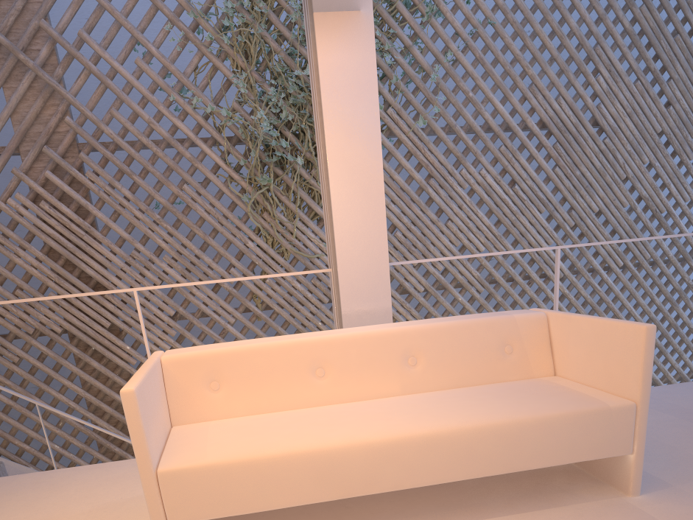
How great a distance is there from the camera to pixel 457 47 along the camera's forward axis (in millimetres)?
3658

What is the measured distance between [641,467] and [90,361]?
8.78 feet

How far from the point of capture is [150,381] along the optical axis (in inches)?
46.7

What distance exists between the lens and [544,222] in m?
3.80

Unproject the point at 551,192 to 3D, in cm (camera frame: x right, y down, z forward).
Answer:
(118, -35, 390)

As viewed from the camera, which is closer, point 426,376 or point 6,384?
point 426,376

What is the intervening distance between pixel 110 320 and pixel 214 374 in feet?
6.38

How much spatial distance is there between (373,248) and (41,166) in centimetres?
200

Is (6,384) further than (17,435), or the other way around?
(17,435)

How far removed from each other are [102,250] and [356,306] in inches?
69.1

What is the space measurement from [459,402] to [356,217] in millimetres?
726

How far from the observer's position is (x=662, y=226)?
4.06m

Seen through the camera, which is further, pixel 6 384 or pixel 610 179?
pixel 610 179

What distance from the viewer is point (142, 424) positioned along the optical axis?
1012 millimetres

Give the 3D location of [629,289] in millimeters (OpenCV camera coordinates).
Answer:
(1765, 170, 3991)

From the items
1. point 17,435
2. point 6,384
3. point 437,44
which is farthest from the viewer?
point 437,44

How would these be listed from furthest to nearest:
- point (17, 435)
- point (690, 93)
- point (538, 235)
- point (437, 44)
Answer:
point (437, 44), point (17, 435), point (690, 93), point (538, 235)

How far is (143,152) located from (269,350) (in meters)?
3.53

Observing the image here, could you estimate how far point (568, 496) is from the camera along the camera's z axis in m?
1.21

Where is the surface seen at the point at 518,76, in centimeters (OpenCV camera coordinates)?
(90, -88, 376)

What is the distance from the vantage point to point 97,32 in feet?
15.1

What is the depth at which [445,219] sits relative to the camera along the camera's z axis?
5.01 metres

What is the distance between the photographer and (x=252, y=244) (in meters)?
3.33
